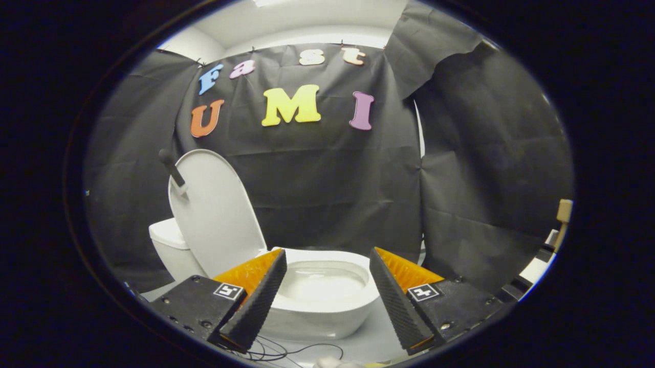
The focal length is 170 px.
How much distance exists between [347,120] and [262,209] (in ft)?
2.376

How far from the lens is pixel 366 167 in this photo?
0.847 metres

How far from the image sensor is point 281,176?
2.725 ft

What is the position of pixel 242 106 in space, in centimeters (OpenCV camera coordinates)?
(-54.5, -56.1, 77.0)

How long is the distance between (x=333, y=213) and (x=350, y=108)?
670 mm

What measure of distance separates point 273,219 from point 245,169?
34.7cm

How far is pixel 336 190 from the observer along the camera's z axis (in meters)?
0.855

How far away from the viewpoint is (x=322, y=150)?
2.723 ft

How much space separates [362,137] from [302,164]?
1.168ft

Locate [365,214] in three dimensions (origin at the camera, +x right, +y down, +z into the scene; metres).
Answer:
(0.176, 0.170, 0.863)

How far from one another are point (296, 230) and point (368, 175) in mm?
523

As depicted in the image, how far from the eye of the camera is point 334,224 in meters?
0.880

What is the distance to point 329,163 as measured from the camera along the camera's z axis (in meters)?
0.834

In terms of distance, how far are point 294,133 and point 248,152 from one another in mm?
281

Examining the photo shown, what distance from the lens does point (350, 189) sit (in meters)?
0.860

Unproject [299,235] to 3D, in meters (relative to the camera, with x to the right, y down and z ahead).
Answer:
(-0.185, 0.311, 0.873)

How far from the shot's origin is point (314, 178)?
83.8cm

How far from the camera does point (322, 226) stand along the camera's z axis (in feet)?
2.878
